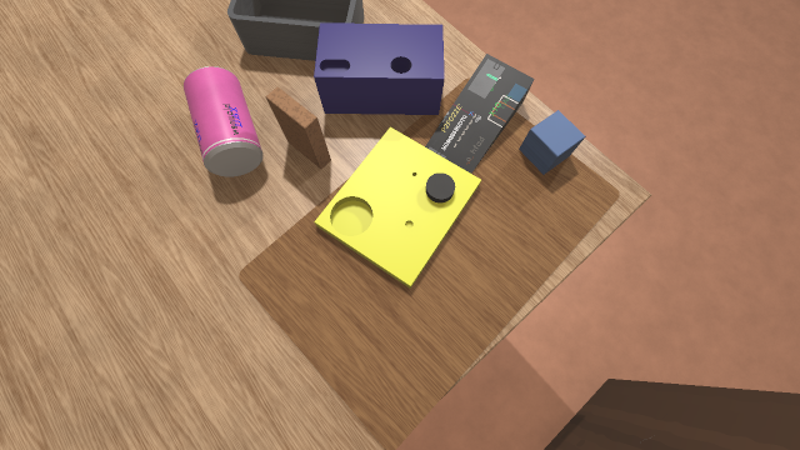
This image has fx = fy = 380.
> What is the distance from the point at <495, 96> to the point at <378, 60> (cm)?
Approximately 15 centimetres.
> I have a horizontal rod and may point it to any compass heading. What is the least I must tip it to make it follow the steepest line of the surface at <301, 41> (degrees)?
Approximately 90 deg.
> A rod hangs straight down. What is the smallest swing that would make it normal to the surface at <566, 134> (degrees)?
Approximately 0 deg.
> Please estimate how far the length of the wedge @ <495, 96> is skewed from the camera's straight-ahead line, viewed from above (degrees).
Approximately 35 deg.
